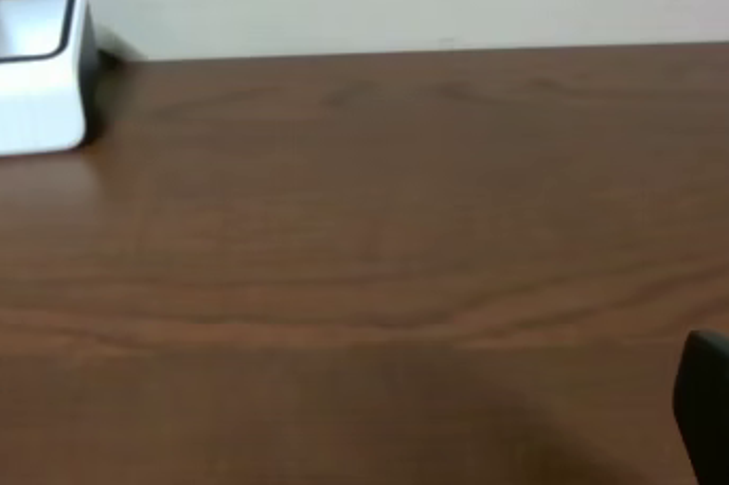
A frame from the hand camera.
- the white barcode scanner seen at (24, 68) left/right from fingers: 19.6 cm to the left.
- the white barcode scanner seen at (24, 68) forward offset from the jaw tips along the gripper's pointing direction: 37.1 cm.
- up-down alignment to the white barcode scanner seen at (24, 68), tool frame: 6.4 cm down.
